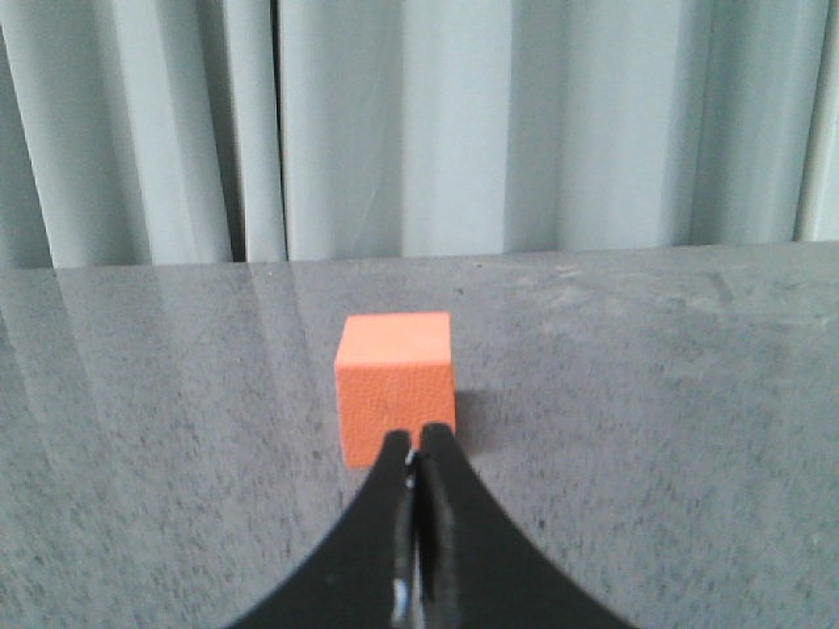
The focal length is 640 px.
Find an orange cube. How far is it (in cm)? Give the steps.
Location: (395, 370)
Opposite edges: (337, 392), (453, 384)
Apparent size = √((453 - 337)² + (392 - 384)²) = 116 px
Real size ≈ 5.8 cm
Depth = focal length × real size / apparent size = 640 × 5.8 / 116 = 32.0 cm
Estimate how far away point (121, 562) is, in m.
0.281
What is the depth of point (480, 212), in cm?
67.2
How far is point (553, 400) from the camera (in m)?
0.393
